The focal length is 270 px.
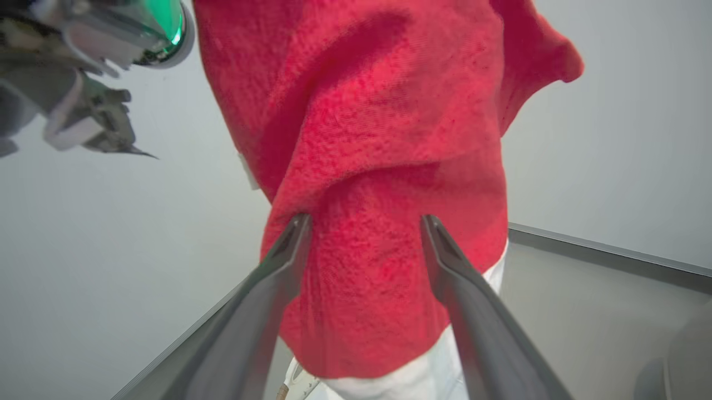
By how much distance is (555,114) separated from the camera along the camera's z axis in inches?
19.31

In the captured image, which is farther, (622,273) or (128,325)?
(622,273)

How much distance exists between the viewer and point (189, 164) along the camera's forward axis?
48.9 centimetres

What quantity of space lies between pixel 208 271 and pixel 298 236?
56.7 cm

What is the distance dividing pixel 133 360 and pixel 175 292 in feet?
0.45

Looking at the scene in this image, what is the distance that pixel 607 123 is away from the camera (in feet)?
1.49

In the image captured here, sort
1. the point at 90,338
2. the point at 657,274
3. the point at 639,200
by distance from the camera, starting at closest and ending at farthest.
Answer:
the point at 90,338, the point at 639,200, the point at 657,274

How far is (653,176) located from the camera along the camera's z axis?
0.46 metres

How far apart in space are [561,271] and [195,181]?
0.80 metres

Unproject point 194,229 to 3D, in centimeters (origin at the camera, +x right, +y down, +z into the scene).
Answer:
(-31.1, 6.1, 52.2)

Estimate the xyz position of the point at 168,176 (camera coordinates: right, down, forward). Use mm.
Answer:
(-322, -37, 464)

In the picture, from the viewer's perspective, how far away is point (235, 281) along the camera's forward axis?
0.62 metres

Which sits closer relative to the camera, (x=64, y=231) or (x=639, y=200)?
(x=64, y=231)

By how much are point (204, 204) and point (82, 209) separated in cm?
18.1

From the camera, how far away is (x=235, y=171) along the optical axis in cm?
56.6

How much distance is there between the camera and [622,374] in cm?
43.1

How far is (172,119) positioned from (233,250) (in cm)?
29.5

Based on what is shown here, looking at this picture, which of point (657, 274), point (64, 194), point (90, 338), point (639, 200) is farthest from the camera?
point (657, 274)

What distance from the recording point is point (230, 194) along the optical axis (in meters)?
0.57

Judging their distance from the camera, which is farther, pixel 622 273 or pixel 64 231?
pixel 622 273

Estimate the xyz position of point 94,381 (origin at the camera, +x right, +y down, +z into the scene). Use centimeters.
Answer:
(-43.5, 30.7, 42.6)

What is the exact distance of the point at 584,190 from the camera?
1.740ft

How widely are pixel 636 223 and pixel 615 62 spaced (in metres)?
0.31
